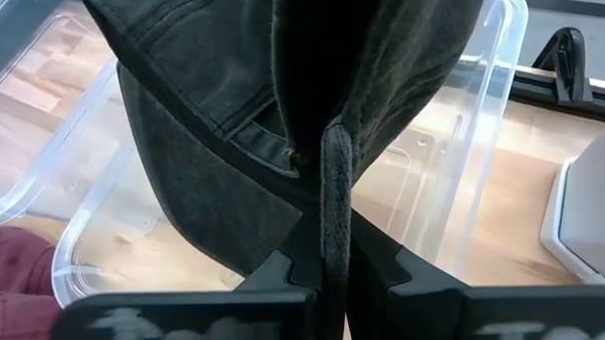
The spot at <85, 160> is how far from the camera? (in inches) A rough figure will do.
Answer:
8 inches
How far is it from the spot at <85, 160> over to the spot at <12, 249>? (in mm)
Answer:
219 millimetres
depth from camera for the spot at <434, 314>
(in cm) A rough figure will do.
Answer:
4 centimetres
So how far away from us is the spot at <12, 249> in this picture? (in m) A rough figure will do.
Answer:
0.33 metres
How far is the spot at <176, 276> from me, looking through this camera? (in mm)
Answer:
315 millimetres
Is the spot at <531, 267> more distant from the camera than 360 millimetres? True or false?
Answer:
false
